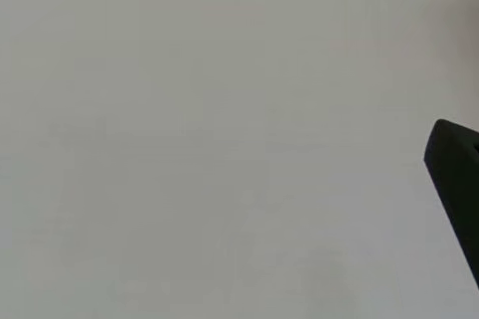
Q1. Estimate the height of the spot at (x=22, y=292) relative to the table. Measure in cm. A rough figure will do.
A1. 0 centimeters

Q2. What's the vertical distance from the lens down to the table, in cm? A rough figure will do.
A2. 27 centimeters

